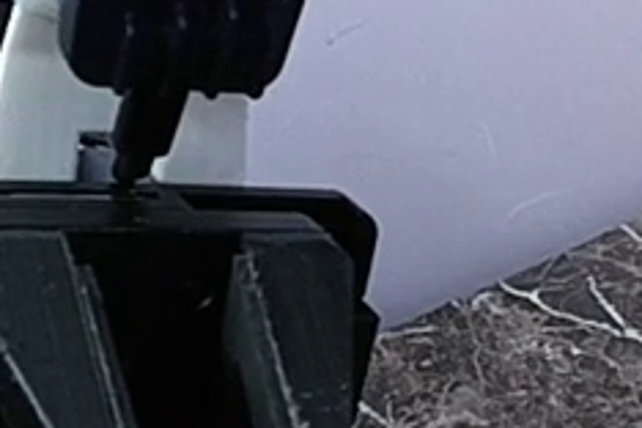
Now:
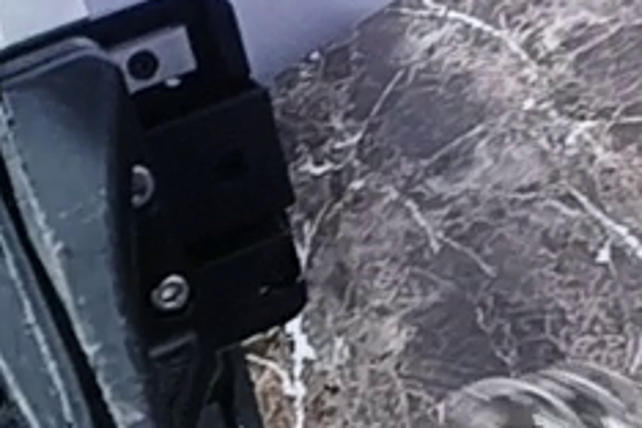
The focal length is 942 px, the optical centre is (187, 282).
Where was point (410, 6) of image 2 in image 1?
hidden
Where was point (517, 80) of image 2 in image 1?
out of view
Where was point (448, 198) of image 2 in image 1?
out of view
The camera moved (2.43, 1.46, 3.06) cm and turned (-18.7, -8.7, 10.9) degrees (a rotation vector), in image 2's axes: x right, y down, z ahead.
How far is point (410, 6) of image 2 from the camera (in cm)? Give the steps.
Same point in image 1: hidden, so can't triangulate
Depth by eye ~ 60.7 cm
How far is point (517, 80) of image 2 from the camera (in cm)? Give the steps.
Same point in image 1: out of view, so can't triangulate
Depth by eye ~ 49.0 cm
